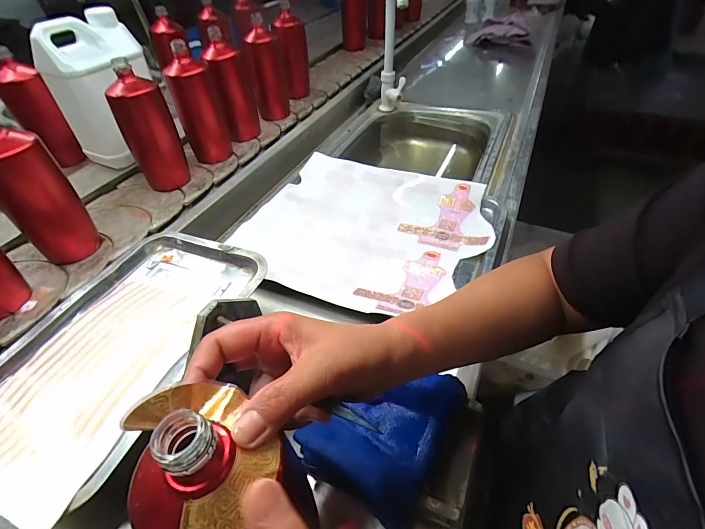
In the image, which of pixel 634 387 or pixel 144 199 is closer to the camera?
pixel 634 387

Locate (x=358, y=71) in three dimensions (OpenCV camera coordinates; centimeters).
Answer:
(2.0, -61.8, 118.5)

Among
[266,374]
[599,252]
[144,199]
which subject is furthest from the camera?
[144,199]

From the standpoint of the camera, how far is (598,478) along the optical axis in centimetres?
21.4

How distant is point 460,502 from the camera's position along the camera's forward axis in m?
0.300

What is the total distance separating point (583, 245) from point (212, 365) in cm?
31.5

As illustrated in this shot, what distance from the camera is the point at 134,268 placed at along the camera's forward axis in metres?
0.492

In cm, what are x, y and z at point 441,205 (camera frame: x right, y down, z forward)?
(14.5, -9.6, 60.7)

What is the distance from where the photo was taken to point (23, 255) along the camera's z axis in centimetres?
56.3

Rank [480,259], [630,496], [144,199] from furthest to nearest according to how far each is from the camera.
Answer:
[144,199] > [480,259] > [630,496]

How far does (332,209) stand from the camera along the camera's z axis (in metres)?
0.637

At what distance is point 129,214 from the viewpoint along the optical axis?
25.00 inches

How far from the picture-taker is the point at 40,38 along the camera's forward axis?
1.917ft

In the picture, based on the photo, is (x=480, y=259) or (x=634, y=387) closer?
(x=634, y=387)

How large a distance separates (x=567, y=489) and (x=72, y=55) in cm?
90.0

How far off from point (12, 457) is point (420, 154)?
90.2 cm

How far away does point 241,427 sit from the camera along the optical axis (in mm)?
190

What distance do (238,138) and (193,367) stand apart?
716mm

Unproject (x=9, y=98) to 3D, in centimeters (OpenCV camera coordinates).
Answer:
(-64.8, -31.4, 70.1)

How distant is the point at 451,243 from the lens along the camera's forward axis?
550 mm

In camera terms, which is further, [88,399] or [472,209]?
[472,209]

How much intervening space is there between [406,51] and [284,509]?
1.478 meters

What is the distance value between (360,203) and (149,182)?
1.329 feet
